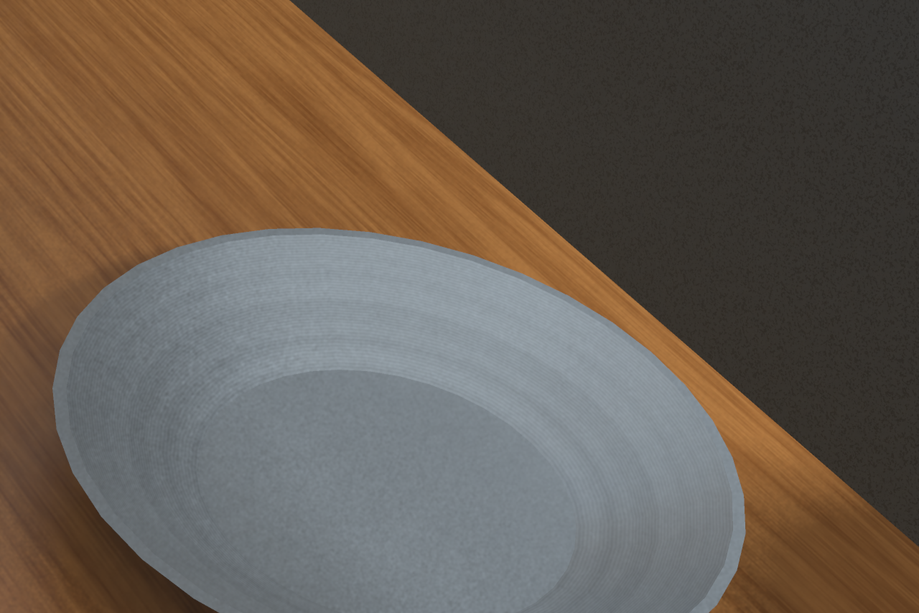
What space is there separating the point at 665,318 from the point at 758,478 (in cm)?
43.2

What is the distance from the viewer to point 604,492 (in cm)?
44.7

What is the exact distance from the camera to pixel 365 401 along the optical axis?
45.9 cm

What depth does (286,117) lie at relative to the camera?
57.8 centimetres

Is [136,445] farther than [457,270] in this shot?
No

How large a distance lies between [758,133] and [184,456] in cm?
48.0

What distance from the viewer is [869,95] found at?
0.790 m

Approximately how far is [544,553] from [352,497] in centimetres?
4.7

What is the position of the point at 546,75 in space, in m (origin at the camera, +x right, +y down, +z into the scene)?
(0.045, -0.120, 0.947)

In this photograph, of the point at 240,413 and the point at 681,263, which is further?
the point at 681,263

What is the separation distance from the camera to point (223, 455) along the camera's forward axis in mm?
428

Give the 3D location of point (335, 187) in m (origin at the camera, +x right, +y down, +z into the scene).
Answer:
(-0.037, -0.036, 0.550)

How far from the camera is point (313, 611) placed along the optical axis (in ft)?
1.277

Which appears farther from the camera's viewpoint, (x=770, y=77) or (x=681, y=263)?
(x=681, y=263)

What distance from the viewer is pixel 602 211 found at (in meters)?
0.932

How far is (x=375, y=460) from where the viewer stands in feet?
1.447

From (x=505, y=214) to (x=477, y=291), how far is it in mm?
81

